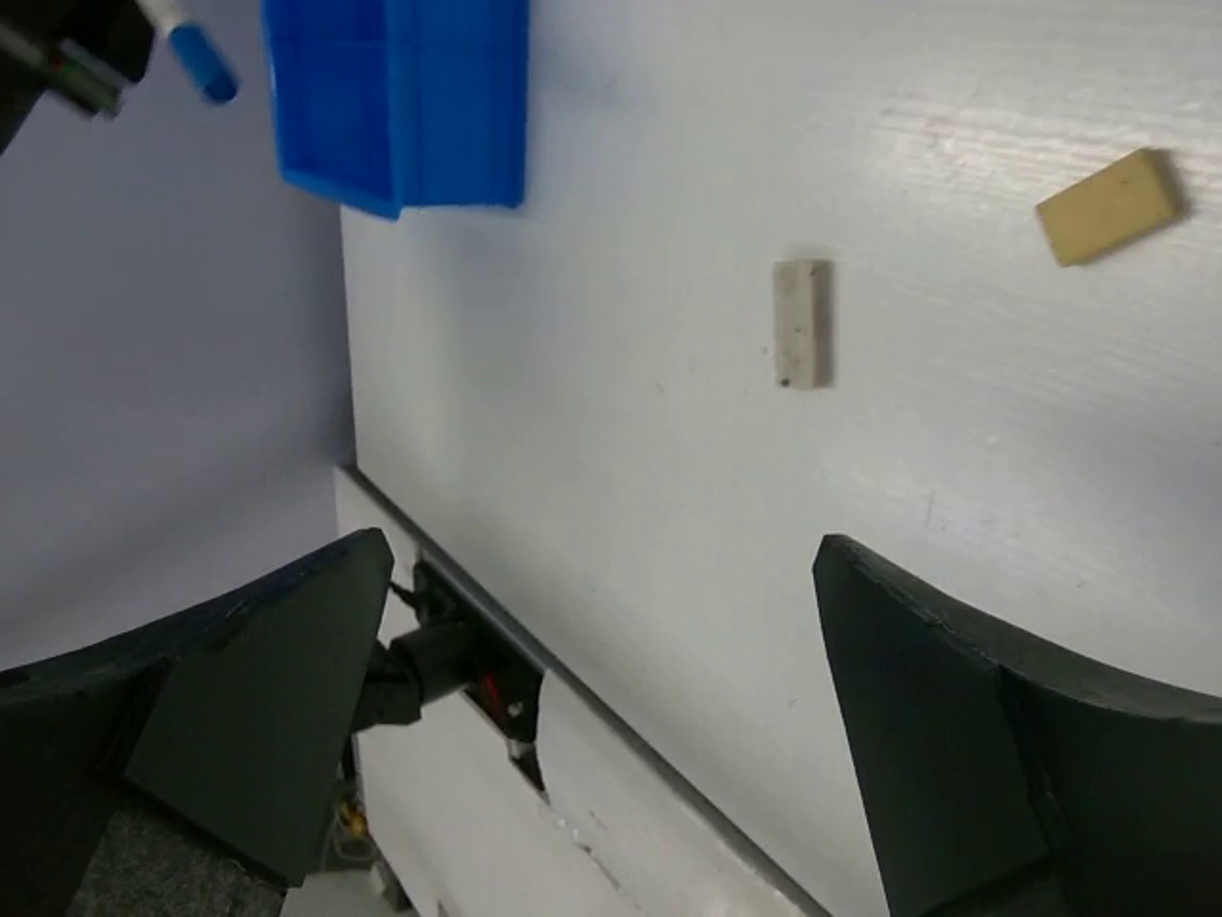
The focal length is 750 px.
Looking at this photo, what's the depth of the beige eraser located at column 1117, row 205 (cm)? 22.0 centimetres
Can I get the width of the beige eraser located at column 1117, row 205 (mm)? 22 millimetres
